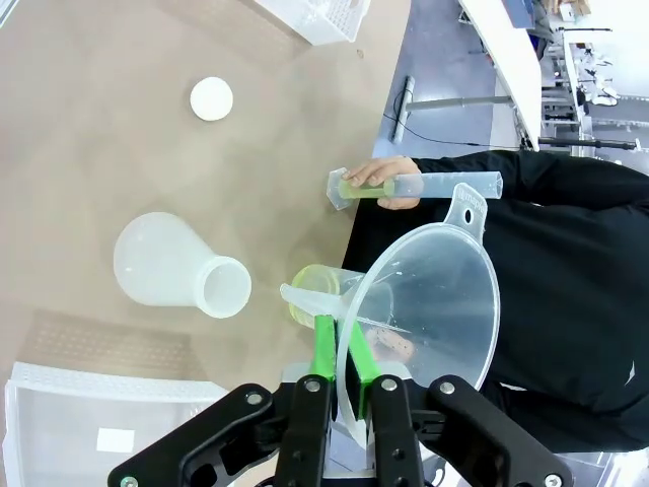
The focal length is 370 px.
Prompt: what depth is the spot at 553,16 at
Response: approx. 319.1 cm

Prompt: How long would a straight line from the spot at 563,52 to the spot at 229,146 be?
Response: approx. 457.9 cm

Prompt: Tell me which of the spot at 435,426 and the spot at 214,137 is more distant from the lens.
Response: the spot at 214,137

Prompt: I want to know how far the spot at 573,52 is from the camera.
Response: approx. 377.0 cm

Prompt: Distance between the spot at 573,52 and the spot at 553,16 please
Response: approx. 92.0 cm

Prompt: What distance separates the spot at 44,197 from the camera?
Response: approx. 28.9 cm

